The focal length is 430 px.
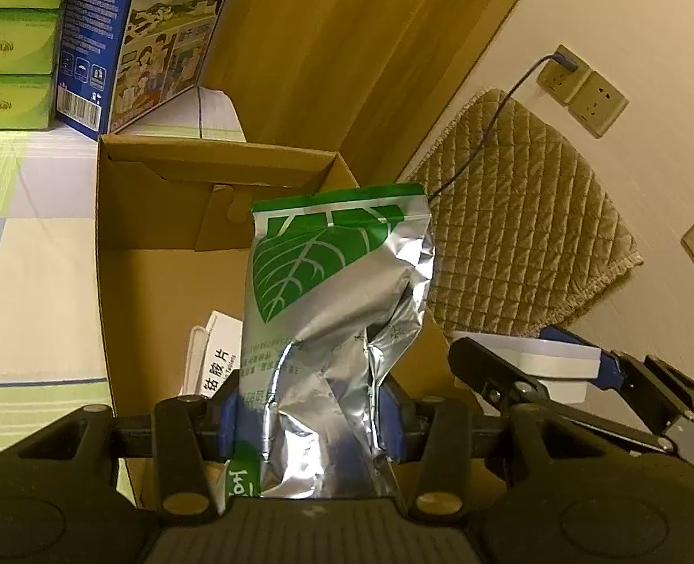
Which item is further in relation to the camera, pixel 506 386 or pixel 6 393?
pixel 6 393

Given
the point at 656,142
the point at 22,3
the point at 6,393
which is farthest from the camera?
the point at 656,142

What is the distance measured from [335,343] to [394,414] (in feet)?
0.10

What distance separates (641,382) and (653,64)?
58.1 centimetres

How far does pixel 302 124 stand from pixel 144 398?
0.58 meters

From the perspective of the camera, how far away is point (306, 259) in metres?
0.14

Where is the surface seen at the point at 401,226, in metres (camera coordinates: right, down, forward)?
(0.019, -0.019, 0.148)

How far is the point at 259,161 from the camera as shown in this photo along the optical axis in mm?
340

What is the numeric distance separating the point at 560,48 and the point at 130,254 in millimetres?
740

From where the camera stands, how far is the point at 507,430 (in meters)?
0.09

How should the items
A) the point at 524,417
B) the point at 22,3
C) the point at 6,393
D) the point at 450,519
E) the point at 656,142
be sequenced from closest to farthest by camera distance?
1. the point at 450,519
2. the point at 524,417
3. the point at 6,393
4. the point at 22,3
5. the point at 656,142

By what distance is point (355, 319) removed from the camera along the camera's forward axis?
130 millimetres

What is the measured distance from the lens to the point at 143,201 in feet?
1.06

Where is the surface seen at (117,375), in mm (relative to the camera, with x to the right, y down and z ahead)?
(-174, 72, 291)

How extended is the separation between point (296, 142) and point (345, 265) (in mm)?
681

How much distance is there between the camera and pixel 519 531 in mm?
52

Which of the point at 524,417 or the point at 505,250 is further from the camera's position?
the point at 505,250

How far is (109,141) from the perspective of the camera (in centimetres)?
26.2

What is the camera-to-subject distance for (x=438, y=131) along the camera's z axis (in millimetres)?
871

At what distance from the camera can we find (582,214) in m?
0.58

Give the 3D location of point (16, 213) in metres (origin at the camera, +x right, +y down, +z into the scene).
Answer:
(-0.316, -0.065, 0.322)

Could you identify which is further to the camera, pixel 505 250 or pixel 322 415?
pixel 505 250

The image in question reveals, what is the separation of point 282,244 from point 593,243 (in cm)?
56.7
